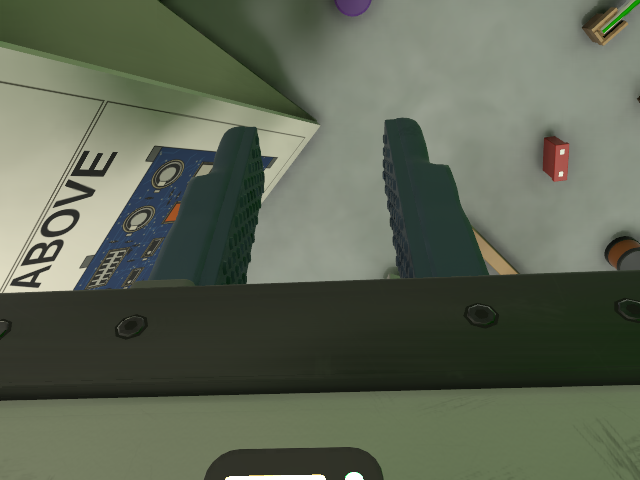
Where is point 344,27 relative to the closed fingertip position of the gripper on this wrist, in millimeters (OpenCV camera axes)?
(12, -79, 95)

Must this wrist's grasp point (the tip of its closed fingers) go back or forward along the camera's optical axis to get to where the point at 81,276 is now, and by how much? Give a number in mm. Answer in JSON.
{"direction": "forward", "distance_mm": 51}

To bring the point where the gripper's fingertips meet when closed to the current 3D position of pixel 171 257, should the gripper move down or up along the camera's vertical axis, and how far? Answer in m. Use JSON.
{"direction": "down", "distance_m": 0.032}

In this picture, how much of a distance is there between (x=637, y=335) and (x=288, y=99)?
22.9 cm

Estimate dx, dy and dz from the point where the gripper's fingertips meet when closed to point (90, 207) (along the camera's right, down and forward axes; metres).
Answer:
(-0.084, 0.017, 0.022)

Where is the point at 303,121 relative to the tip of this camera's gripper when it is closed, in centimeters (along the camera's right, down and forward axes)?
(-0.9, -3.1, 9.3)

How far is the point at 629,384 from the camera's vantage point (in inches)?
2.50

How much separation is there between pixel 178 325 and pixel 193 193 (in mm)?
58

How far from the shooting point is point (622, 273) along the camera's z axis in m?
0.076

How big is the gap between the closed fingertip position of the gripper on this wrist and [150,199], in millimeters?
85

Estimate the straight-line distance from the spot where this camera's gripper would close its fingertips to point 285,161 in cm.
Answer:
11.5

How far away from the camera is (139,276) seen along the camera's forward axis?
9.87 inches

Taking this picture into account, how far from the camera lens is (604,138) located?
0.276 metres

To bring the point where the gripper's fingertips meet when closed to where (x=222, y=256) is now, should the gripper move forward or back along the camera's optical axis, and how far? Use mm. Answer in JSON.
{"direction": "back", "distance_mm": 54}

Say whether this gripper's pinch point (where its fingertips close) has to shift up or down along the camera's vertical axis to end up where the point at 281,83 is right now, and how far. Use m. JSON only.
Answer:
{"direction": "up", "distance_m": 0.055}

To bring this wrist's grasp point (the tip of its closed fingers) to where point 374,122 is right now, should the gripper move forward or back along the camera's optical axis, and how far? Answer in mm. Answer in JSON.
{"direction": "forward", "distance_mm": 115}

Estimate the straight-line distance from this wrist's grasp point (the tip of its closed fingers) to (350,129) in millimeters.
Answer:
122

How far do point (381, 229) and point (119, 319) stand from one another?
23.8cm

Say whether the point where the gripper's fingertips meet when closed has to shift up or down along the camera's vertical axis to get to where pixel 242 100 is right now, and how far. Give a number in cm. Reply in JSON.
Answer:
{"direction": "up", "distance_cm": 4.6}

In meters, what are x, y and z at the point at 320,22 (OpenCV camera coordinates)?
(0.000, -0.110, 0.255)
